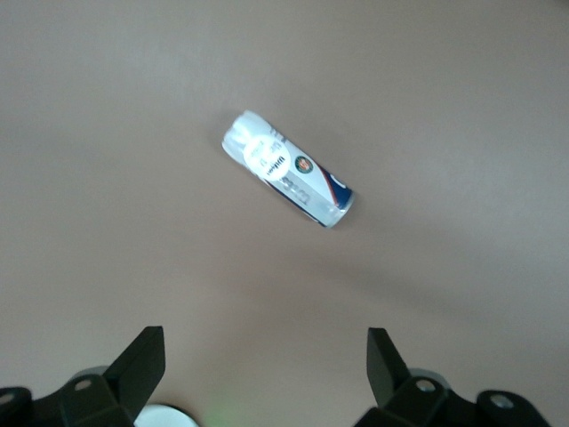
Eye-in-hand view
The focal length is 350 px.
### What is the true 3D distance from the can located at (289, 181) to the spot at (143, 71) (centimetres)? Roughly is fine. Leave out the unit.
29

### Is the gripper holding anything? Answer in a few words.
No, its fingers are open.

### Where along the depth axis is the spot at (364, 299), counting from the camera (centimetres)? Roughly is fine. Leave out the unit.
64

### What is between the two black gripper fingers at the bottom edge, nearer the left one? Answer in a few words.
A white rounded object

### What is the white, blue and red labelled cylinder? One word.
Can

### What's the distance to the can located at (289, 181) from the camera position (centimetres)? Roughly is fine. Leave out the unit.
52

